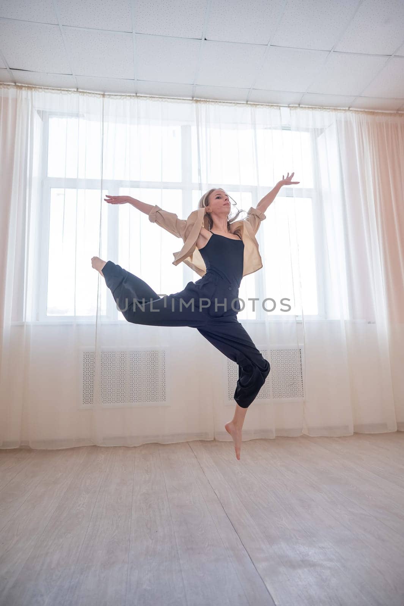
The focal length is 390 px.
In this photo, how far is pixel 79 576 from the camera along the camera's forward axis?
123 cm

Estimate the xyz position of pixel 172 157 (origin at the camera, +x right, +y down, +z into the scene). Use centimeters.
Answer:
(-26, -129, 349)

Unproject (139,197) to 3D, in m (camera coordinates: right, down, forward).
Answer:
(-0.53, -0.90, 3.38)

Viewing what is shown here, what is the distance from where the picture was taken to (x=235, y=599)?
42.9 inches

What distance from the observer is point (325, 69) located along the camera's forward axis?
324 centimetres

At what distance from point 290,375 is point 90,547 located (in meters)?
2.31

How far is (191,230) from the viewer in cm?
228

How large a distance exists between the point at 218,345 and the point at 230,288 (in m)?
0.33

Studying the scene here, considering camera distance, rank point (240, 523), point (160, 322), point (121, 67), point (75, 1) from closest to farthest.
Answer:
point (240, 523) < point (160, 322) < point (75, 1) < point (121, 67)

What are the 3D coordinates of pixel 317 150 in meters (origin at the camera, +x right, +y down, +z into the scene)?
(1.09, -1.45, 3.73)

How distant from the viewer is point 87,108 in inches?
136

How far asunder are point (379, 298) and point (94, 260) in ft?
8.73

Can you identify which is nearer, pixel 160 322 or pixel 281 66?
pixel 160 322

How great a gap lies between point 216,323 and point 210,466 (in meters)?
0.97

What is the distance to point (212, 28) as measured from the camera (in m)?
2.78

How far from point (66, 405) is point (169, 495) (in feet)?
4.91

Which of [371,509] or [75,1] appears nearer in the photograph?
[371,509]

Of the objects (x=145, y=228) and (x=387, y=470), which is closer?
(x=387, y=470)

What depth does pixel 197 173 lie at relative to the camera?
3541mm

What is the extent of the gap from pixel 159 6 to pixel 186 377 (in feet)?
8.73

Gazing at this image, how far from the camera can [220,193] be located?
248cm

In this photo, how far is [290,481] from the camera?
211 centimetres

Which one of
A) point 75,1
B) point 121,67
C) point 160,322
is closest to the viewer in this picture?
point 160,322
